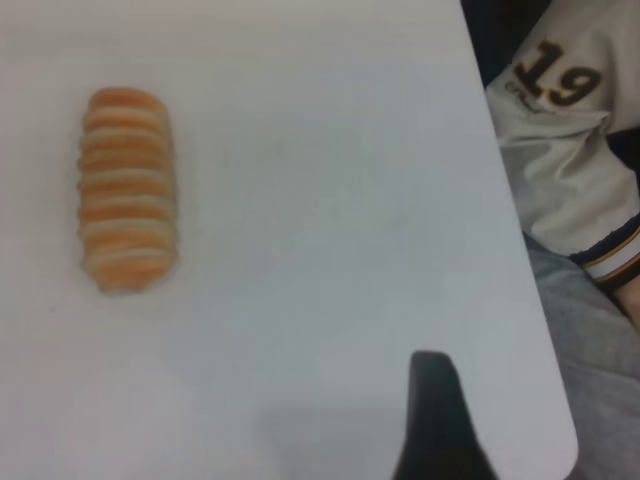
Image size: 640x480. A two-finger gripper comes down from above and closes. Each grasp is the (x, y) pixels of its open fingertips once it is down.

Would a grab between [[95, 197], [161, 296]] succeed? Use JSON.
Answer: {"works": false, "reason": "finger_hits_object"}

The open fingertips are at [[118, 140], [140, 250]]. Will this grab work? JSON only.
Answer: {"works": false, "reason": "too_narrow"}

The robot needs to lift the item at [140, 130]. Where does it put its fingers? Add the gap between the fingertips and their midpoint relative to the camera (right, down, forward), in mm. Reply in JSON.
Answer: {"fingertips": [[64, 195], [191, 192]], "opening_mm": 86, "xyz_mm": [-131, -36, 433]}

